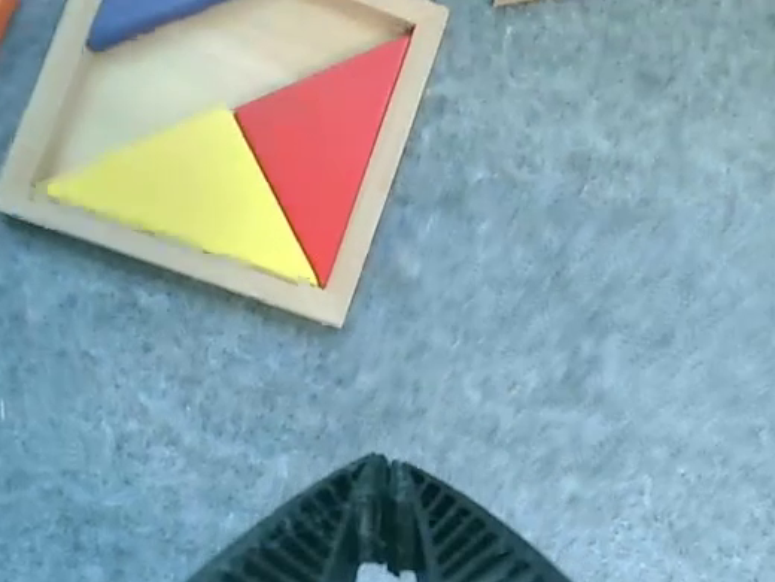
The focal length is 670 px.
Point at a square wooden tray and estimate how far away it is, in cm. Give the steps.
Pixel: (257, 42)
Opposite edges: (50, 49), (395, 168)
Apparent size = sqrt((395 - 50)^2 + (168 - 49)^2) = 365 px
Physical size ≈ 12.0 cm
Distance from the camera = focal length * physical size / apparent size = 670 * 12.0 / 365 = 22.0 cm
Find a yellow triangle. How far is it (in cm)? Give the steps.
Pixel: (190, 184)
Opposite edges: (179, 239), (223, 109)
Apparent size = sqrt((223 - 179)^2 + (239 - 109)^2) = 137 px
Physical size ≈ 4.7 cm
Distance from the camera = focal length * physical size / apparent size = 670 * 4.7 / 137 = 23.0 cm
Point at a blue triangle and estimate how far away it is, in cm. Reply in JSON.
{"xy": [127, 14], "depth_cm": 22.5}
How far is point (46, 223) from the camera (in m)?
0.220
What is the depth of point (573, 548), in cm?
24.5
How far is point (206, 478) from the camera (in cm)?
22.9
